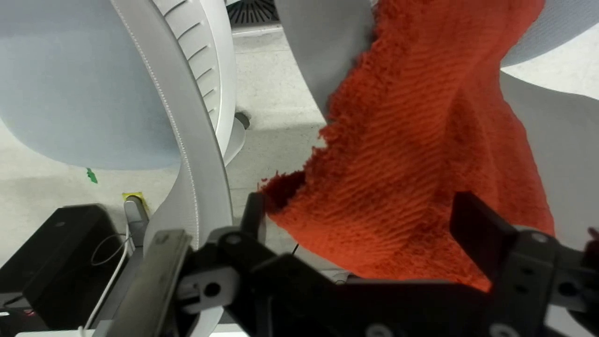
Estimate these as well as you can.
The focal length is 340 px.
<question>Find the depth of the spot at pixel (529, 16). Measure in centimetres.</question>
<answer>24 centimetres</answer>
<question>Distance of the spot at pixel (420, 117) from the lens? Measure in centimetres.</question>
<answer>16 centimetres</answer>
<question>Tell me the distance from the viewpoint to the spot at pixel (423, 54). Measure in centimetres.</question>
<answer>16 centimetres</answer>
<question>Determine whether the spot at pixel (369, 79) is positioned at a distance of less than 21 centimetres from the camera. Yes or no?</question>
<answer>yes</answer>
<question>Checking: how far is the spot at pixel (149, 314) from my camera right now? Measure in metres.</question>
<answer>0.08 metres</answer>
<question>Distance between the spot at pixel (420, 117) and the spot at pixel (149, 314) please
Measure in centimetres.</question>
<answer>14 centimetres</answer>
